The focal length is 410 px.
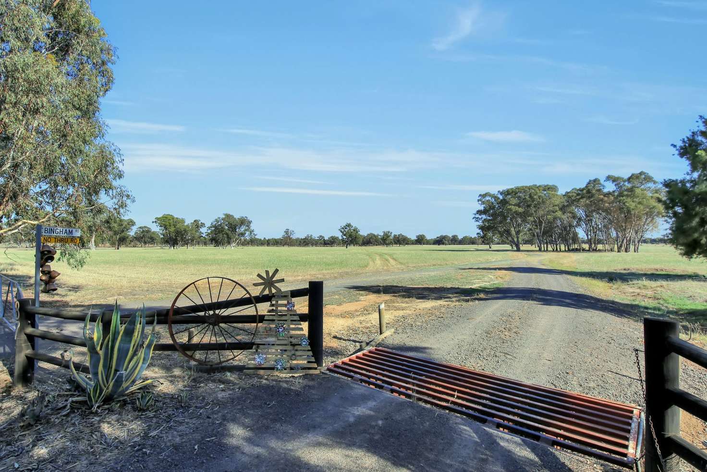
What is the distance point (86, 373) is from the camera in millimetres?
4824

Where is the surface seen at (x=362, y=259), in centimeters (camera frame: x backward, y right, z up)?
(-5828, 128, -335)

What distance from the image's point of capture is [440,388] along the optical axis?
5.46 m

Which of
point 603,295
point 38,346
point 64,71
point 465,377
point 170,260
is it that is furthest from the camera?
point 170,260

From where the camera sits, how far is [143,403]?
169 inches

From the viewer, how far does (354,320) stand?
11703mm

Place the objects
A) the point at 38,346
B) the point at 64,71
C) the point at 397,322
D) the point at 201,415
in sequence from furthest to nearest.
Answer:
the point at 64,71 > the point at 397,322 > the point at 38,346 > the point at 201,415

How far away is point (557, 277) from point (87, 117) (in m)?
30.5

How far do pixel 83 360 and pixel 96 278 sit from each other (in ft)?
82.4

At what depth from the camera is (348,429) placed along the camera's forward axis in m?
4.17

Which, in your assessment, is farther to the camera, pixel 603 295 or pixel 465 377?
pixel 603 295

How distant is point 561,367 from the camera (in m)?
7.01

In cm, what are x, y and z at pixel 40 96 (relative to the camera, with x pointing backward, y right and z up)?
(-1389, -1073, 478)

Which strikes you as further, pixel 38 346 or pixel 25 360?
pixel 38 346

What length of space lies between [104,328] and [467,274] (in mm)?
29432

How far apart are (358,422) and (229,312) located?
10959mm

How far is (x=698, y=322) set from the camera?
13.7 metres

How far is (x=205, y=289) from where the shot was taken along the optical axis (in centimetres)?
2322

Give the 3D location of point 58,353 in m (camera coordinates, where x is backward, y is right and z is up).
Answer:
(-7.11, -5.17, -2.06)

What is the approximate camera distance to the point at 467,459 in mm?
3654

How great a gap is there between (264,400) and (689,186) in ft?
67.6

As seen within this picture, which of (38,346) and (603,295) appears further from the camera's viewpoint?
(603,295)

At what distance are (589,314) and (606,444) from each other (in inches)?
426
